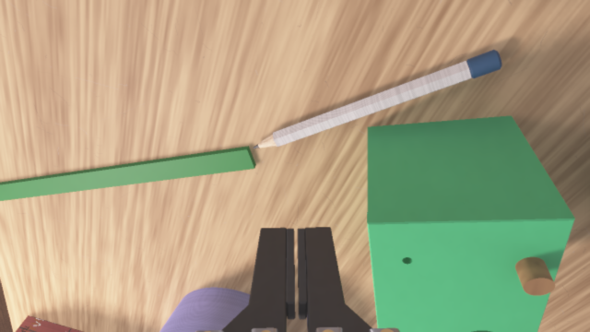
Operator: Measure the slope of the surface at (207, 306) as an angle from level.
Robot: 80 degrees
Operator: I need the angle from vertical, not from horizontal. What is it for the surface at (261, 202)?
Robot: 90 degrees
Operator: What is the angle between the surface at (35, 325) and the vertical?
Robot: 0 degrees
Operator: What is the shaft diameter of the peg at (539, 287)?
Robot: 10 mm
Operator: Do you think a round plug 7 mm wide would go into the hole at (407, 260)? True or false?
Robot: false
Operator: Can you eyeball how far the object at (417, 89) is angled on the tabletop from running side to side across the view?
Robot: 27 degrees
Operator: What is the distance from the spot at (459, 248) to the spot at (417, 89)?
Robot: 74 mm
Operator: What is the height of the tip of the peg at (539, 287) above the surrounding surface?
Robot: 10 mm
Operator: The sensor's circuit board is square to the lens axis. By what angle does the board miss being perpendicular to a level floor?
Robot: 52 degrees
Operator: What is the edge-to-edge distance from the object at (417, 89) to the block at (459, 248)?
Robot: 9 mm
